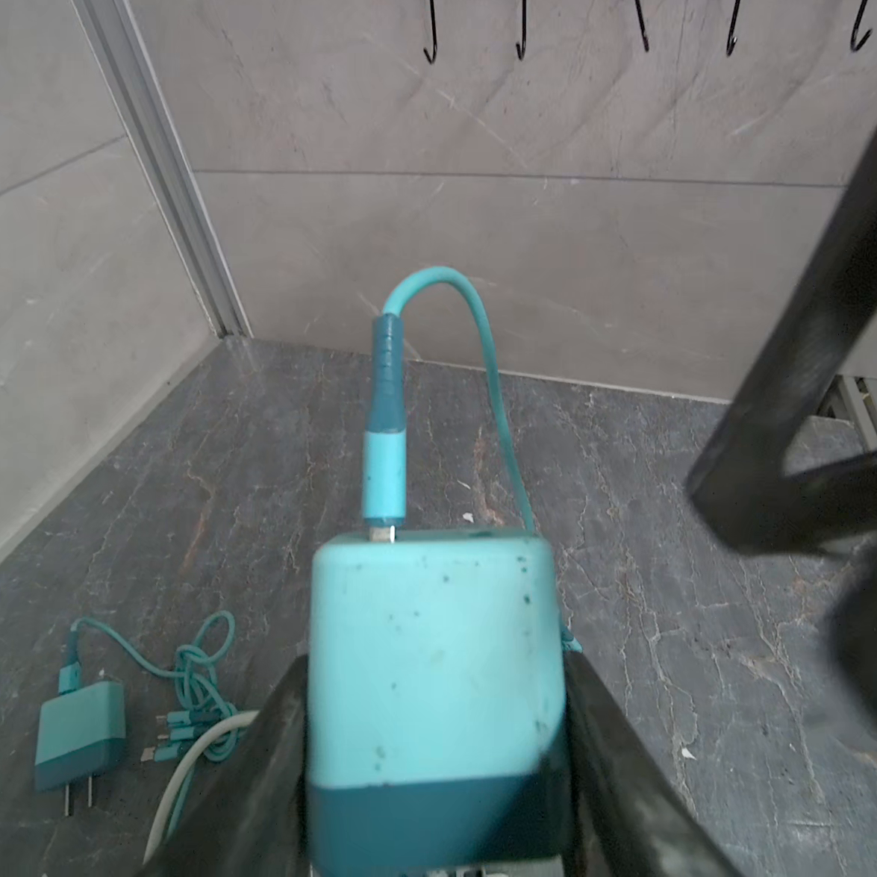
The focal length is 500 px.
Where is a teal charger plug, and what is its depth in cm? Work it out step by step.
Location: (425, 601)
Opposite edges: (312, 575), (555, 568)
Size in the image = √((555 − 312)² + (575 − 568)²) = 243 px
Physical size ≈ 4.0 cm
Distance = focal length × physical size ÷ size in the image = 500 × 4.0 ÷ 243 = 8.2 cm
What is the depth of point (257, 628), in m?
0.374
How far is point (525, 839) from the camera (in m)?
0.076
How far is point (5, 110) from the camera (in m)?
0.426
